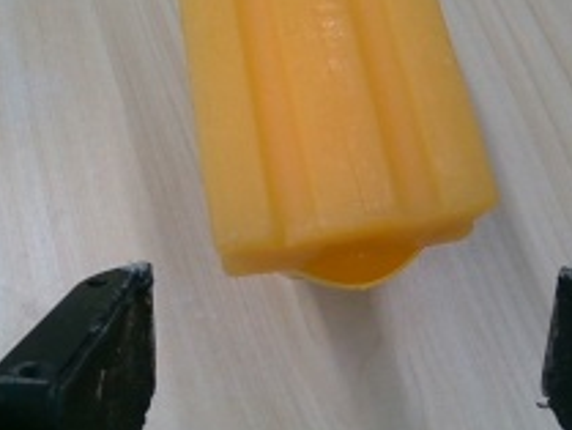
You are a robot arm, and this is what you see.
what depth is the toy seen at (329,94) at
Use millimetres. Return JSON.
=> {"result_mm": 154}
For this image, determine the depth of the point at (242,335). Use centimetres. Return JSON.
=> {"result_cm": 21.9}
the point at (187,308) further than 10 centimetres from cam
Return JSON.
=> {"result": true}
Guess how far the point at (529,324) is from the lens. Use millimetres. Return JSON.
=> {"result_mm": 219}
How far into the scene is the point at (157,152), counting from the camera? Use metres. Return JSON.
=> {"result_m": 0.248}
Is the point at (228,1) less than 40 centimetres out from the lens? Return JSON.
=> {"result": true}
